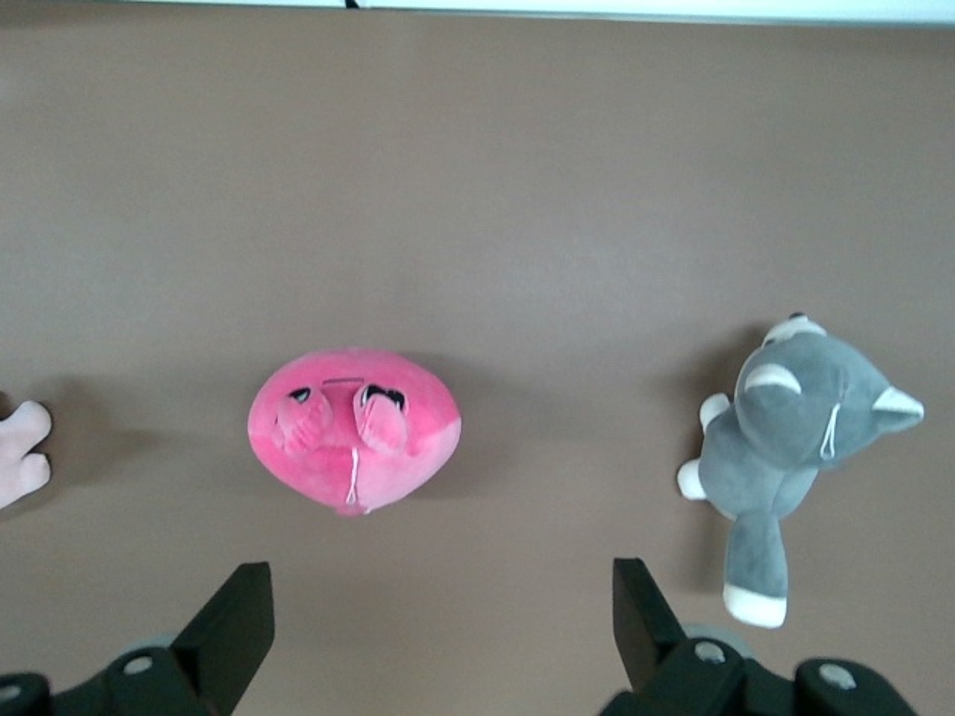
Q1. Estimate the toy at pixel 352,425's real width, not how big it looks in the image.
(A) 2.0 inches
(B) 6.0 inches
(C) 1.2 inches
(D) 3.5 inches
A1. (B)

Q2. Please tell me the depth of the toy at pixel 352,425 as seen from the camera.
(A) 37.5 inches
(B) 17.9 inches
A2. (B)

